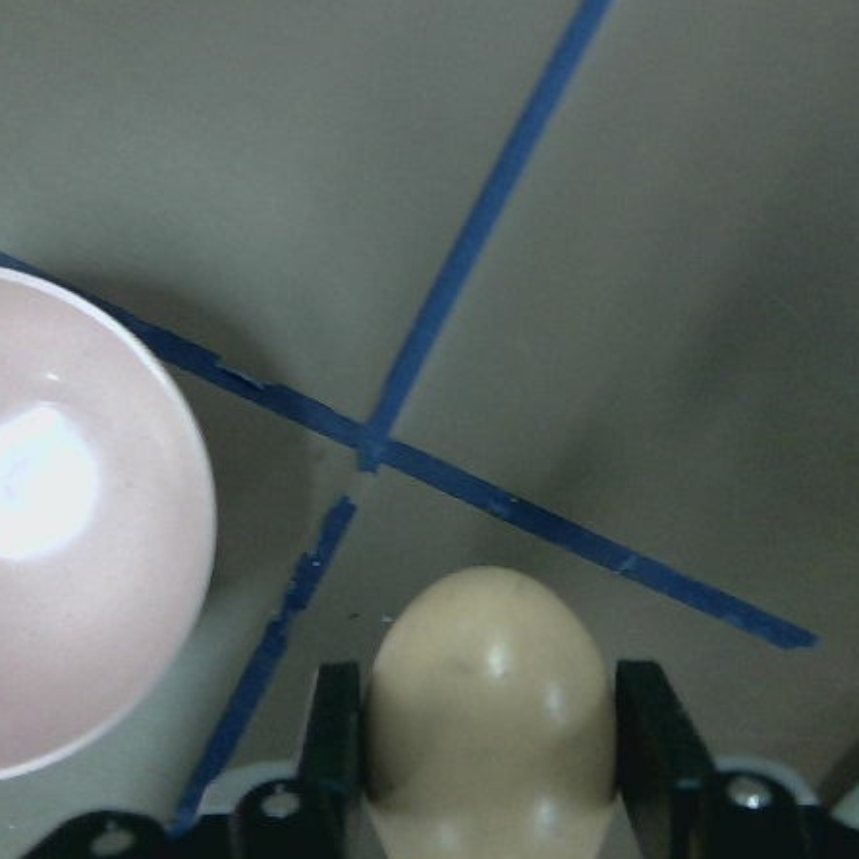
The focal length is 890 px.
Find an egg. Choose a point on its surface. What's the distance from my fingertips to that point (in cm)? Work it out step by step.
Where the fingertips would meet: pixel (485, 720), depth ≈ 16.0 cm
Egg: pixel (491, 715), depth ≈ 13.0 cm
Forward = object depth - fingertip depth = 13.0 - 16.0 = -3.0 cm
Right of the fingertips ≈ -0.2 cm
Down from the fingertips ≈ -1.2 cm
Distance = sqrt(forward^2 + right^2 + down^2) = sqrt((-3.0)^2 + (-0.2)^2 + (-1.2)^2) = 3.2 cm
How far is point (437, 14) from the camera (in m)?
0.332
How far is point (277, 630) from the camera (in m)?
0.342
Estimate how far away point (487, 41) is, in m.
0.334
